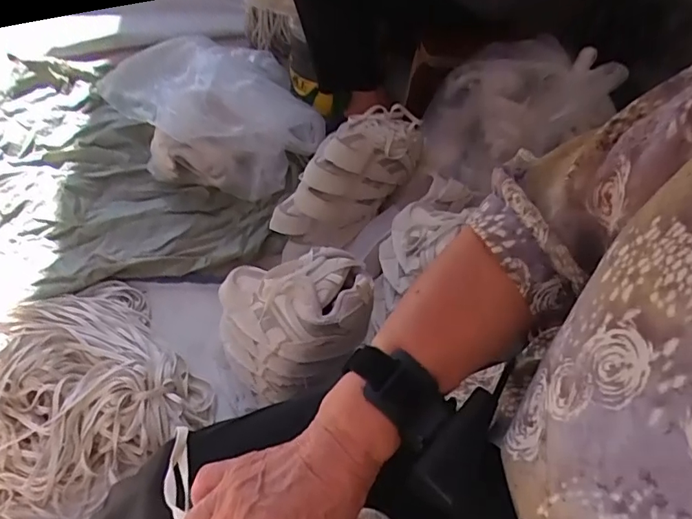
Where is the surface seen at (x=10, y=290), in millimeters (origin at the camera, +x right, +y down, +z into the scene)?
(-595, 55, 908)

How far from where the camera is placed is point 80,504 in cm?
71.9

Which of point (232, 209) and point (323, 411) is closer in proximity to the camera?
point (323, 411)

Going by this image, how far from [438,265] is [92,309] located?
721mm

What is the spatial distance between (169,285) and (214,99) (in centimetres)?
39.8

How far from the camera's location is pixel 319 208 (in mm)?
860

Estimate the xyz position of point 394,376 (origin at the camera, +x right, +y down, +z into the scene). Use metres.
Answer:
(0.028, 0.069, 0.299)

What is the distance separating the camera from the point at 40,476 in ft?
2.335

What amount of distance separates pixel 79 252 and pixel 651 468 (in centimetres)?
100.0

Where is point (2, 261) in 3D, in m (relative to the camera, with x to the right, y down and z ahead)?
(-0.652, 0.003, 0.972)

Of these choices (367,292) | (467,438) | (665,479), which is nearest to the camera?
(665,479)

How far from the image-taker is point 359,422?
0.979 feet

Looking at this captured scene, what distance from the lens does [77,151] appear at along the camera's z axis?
1165 millimetres

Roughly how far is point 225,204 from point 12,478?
61.3 cm

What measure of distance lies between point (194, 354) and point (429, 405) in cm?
65.8

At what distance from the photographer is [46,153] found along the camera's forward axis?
115.9 cm

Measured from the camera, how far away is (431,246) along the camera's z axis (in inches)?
24.76

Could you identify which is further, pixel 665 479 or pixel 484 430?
pixel 484 430

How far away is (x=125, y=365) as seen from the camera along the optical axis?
771mm

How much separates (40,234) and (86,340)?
0.336 meters

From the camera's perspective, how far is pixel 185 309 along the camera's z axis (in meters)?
0.915

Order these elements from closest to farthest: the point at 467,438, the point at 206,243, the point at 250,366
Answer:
1. the point at 467,438
2. the point at 250,366
3. the point at 206,243

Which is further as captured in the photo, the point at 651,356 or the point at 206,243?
the point at 206,243
